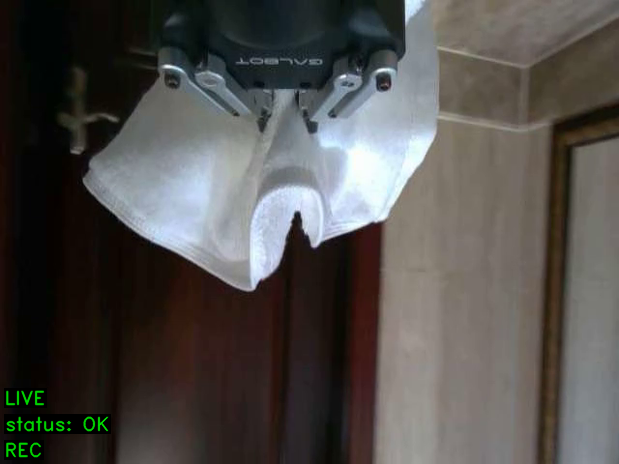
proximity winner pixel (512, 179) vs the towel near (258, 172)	the towel near (258, 172)
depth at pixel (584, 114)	635 millimeters
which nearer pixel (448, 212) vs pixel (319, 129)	pixel (319, 129)
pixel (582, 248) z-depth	823 millimeters
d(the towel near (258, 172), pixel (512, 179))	834 millimeters
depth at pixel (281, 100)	192 millimeters
